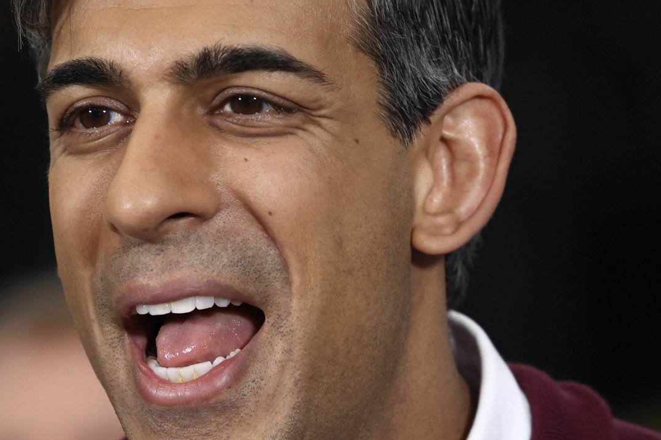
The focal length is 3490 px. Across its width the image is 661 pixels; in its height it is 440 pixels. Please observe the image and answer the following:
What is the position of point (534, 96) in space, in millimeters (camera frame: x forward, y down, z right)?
(10176, -360, 595)

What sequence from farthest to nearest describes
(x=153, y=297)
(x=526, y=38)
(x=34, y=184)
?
1. (x=526, y=38)
2. (x=34, y=184)
3. (x=153, y=297)

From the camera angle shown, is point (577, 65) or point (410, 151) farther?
point (577, 65)

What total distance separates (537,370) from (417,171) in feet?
1.32

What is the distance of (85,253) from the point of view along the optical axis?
2.86 metres

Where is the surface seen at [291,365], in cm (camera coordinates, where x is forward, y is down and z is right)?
(278, 12, -3)

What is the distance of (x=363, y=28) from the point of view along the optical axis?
2896mm

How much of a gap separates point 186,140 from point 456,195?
0.40m

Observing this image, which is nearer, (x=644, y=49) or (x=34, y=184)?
(x=34, y=184)

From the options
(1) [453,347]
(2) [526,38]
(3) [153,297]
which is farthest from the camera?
(2) [526,38]

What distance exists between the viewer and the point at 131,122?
2885 mm

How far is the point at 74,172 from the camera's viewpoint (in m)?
2.90

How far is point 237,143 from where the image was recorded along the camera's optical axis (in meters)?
2.79

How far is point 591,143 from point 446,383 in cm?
726

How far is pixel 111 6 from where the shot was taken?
9.25 feet

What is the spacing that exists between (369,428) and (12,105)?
18.0ft

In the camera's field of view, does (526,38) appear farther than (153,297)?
Yes

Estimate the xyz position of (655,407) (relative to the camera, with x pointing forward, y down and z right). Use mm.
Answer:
(10957, 588, 1022)

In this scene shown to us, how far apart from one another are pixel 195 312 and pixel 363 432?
7.5 inches

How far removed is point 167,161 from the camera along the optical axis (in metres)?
2.73

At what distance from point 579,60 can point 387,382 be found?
732 cm

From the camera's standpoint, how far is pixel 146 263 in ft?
8.99

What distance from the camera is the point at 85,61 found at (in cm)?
282
